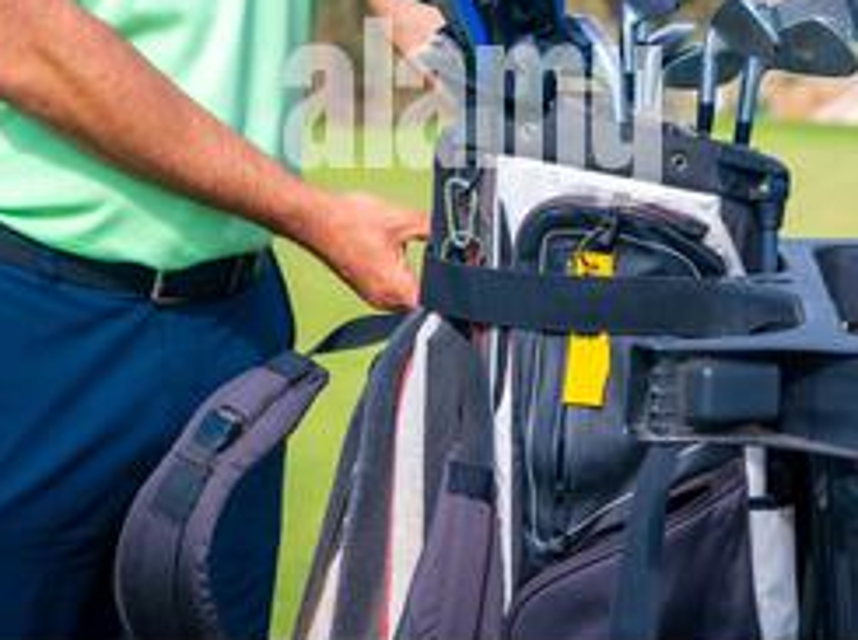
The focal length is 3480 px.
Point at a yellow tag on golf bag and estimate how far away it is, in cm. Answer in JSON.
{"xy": [586, 344], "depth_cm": 263.6}
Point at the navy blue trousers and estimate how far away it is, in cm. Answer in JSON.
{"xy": [36, 445], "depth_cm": 330.5}
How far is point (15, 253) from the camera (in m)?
3.275
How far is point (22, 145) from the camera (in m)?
3.258
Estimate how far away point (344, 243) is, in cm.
307.1
